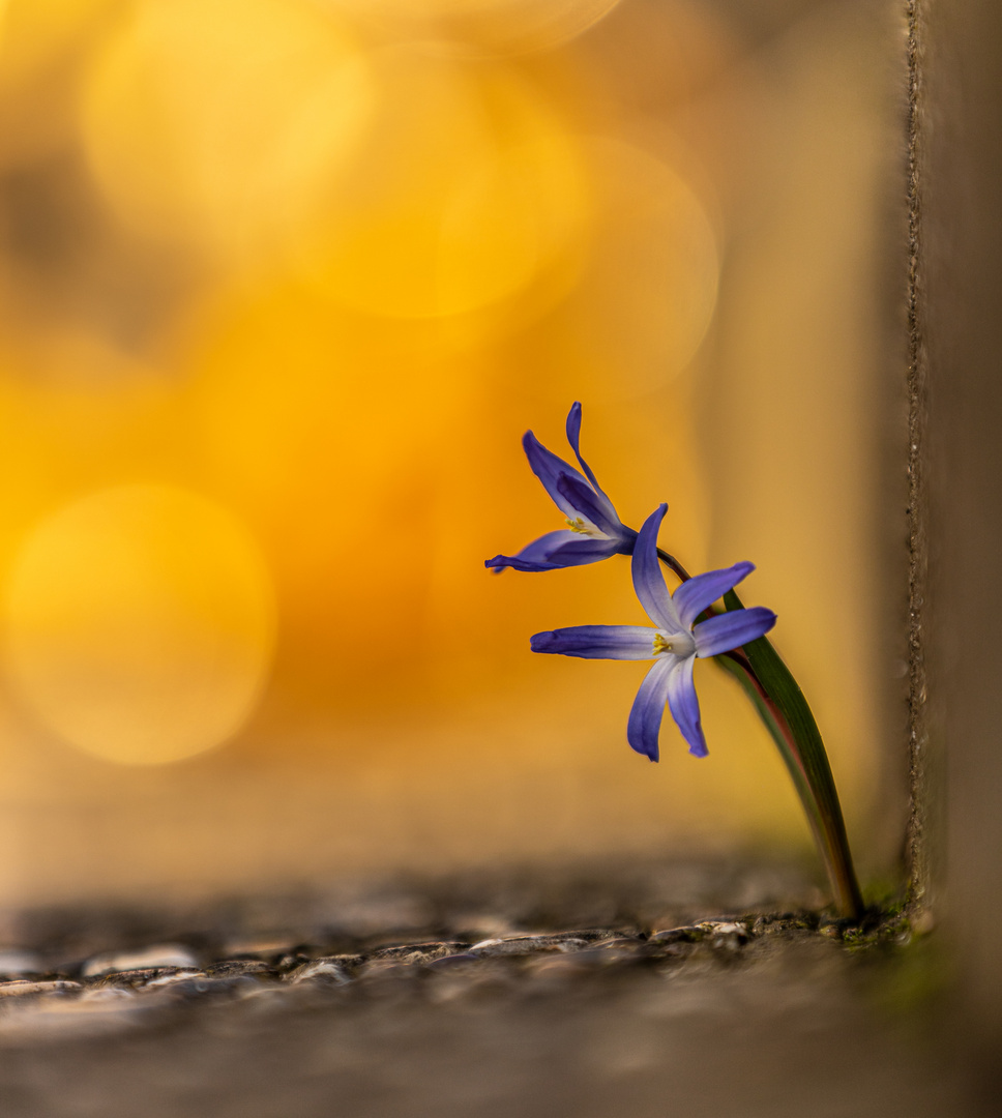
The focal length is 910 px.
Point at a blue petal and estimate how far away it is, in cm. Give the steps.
Position in the image: (653, 575)
Edges: (648, 517), (666, 631)
Span in pixels = √((666 − 648)² + (631 − 517)²) = 115 px
Real span ≈ 1.3 cm
Distance = focal length × real span / span in pixels = 910 × 1.3 / 115 = 10.3 cm
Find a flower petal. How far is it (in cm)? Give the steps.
Position in the image: (597, 642)
Edges: (529, 642), (653, 642)
Span in pixels = 653 − 529 = 124 px
Real span ≈ 1.4 cm
Distance = focal length × real span / span in pixels = 910 × 1.4 / 124 = 10.3 cm
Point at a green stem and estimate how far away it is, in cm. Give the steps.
Position in the image: (795, 749)
Edges: (661, 551), (862, 910)
Span in pixels = √((862 − 661)² + (910 − 551)²) = 411 px
Real span ≈ 5.3 cm
Distance = focal length × real span / span in pixels = 910 × 5.3 / 411 = 11.7 cm
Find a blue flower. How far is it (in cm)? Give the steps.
Position in the image: (667, 641)
Edges: (626, 739), (707, 571)
Span in pixels = √((707 − 626)² + (739 − 571)²) = 187 px
Real span ≈ 2.1 cm
Distance = focal length × real span / span in pixels = 910 × 2.1 / 187 = 10.2 cm
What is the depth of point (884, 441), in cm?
13.7
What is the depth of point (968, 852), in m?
0.129
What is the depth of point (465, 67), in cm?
14.0
